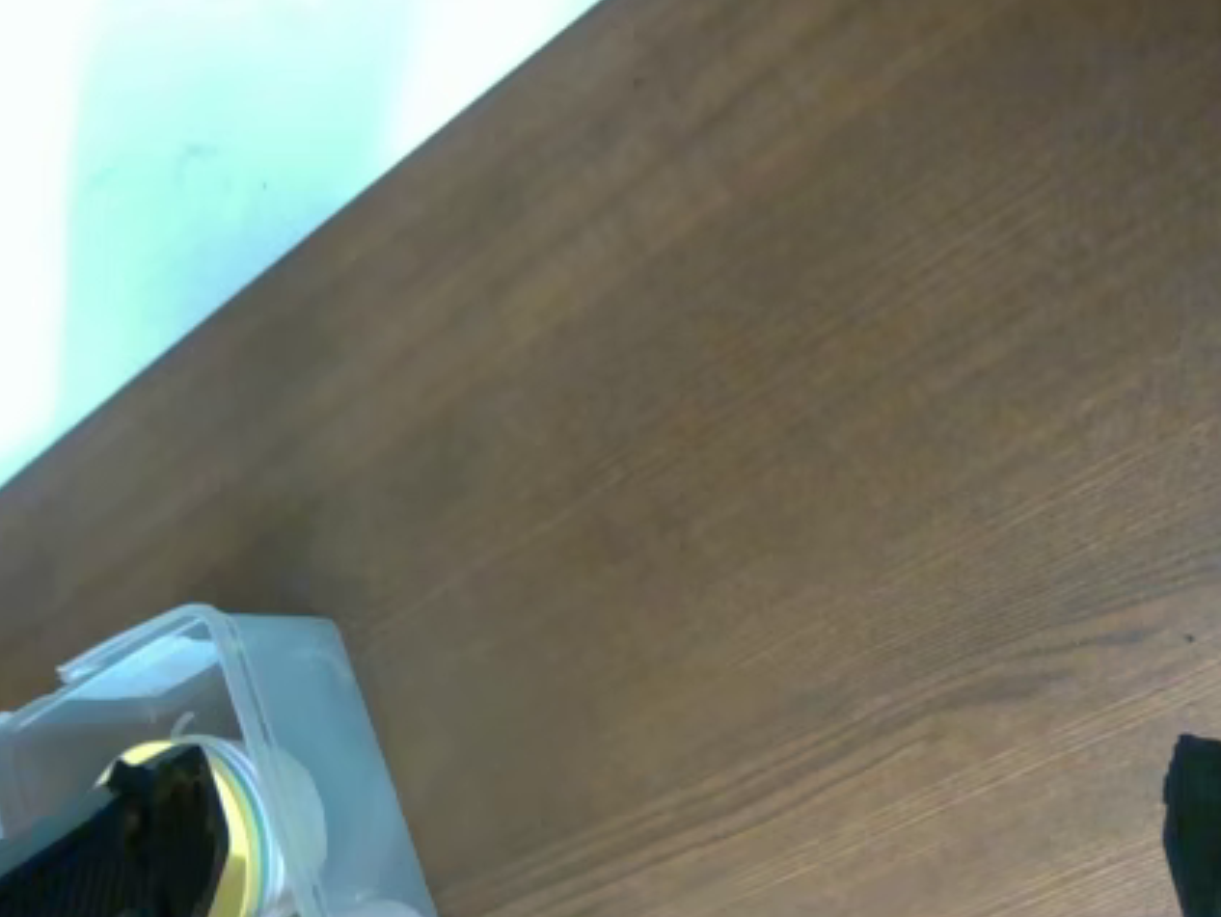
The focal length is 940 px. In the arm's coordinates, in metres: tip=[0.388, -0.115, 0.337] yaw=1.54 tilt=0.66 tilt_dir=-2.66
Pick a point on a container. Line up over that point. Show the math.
Container: pixel (264, 658)
Where the gripper would land: (949, 635)
Gap right in the image: about -0.318 m
Gap up in the image: about -0.017 m
Image right, in the arm's axes = (cos(yaw), sin(yaw)) = (cos(1.54), sin(1.54)) = (0.031, 1.000)
Image up, in the arm's axes = (-sin(yaw), cos(yaw)) = (-1.000, 0.031)
Move = gap right * image right + gap up * image up = -0.318 * (0.031, 1.000) + (-0.017) * (-1.000, 0.031) = (0.007, -0.319) m
Goal = tip + move = (0.388, -0.115) + (0.007, -0.319) = (0.395, -0.434) m
Distance to move = sqrt(0.007^2 + (-0.319)^2) = 0.319 m
Lined up to begin with (within 0.02 m)? 0.319 >= 0.02, so no
